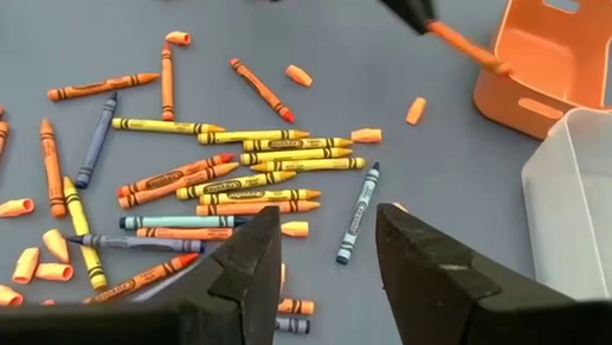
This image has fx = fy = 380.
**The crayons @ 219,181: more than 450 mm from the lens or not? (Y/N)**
N.

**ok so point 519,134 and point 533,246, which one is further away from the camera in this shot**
Point 519,134.

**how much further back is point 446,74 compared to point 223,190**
88 mm.

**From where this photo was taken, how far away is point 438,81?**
375 mm.

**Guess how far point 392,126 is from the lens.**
344 mm.

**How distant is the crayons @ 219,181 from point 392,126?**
158 mm.

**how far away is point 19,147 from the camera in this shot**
295 mm.

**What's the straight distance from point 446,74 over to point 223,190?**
245 mm.

